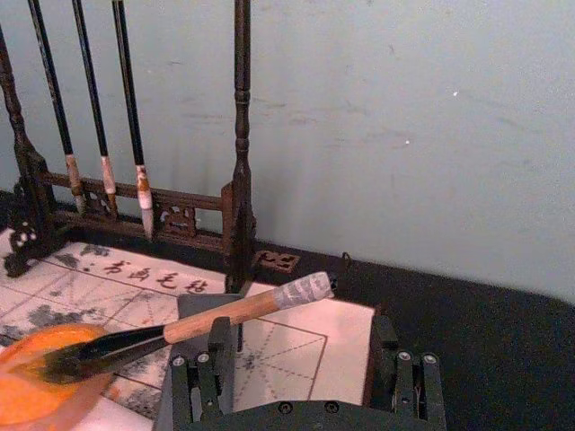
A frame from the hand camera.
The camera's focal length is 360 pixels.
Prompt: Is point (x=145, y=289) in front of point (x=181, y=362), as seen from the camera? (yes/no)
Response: no

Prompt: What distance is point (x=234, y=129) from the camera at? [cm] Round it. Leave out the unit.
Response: 43

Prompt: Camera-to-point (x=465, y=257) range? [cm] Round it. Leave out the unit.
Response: 41

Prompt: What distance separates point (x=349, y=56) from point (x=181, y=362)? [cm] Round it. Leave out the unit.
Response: 33

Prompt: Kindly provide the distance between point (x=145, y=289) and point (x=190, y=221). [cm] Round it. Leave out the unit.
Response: 9

